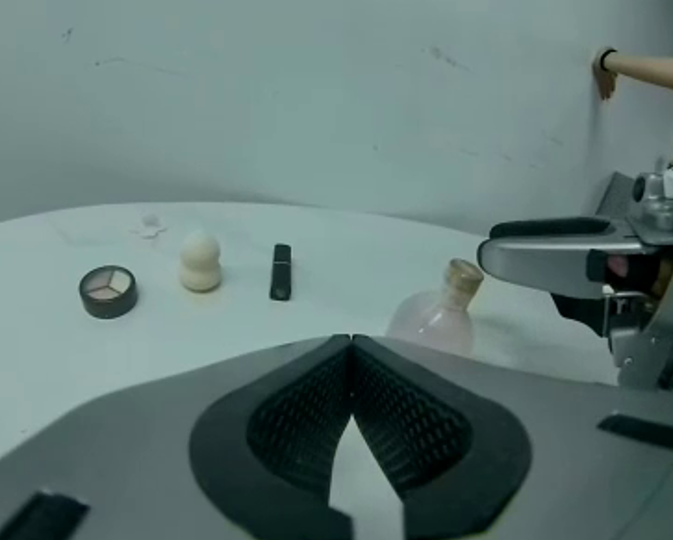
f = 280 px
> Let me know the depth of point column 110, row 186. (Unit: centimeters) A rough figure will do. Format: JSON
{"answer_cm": 36}
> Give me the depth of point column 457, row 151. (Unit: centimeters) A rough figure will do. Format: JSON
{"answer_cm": 49}
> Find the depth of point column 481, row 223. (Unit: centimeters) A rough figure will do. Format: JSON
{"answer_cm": 64}
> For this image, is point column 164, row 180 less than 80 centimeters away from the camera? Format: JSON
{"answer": true}
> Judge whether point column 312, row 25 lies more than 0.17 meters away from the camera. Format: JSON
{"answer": true}
